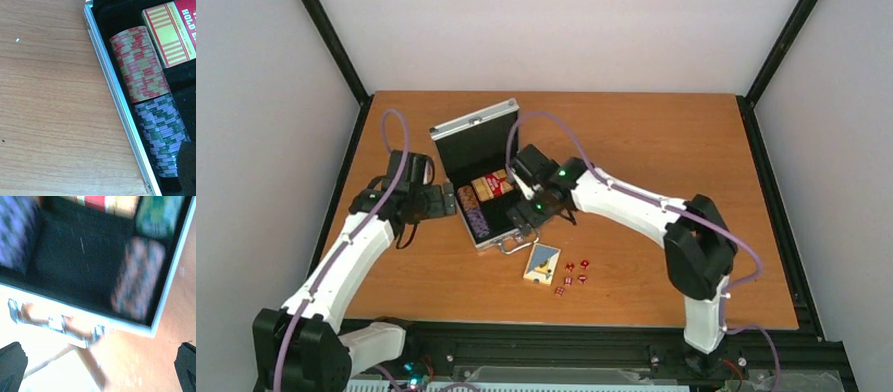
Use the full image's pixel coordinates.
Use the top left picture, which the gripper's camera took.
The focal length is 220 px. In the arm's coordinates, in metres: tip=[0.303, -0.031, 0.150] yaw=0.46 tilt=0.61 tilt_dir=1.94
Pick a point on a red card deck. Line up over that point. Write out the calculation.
Red card deck: pixel (193, 26)
Where the gripper would land: (67, 131)
Offset right in the picture: about 0.129 m
Offset up in the picture: about 0.108 m
Picture right, in the arm's axes = (cos(yaw), sin(yaw)) = (cos(0.46), sin(0.46)) = (0.896, 0.444)
Picture up, in the arm's axes = (-sin(yaw), cos(yaw)) = (-0.444, 0.896)
Move = offset right * picture right + offset up * picture up = 0.129 * (0.896, 0.444) + 0.108 * (-0.444, 0.896) = (0.068, 0.154) m
Target = tip + move = (0.303, -0.031) + (0.068, 0.154) = (0.371, 0.123) m
Distance to move = sqrt(0.068^2 + 0.154^2) = 0.168 m
Lined up before moving (within 0.02 m)? 0.168 >= 0.02, so no
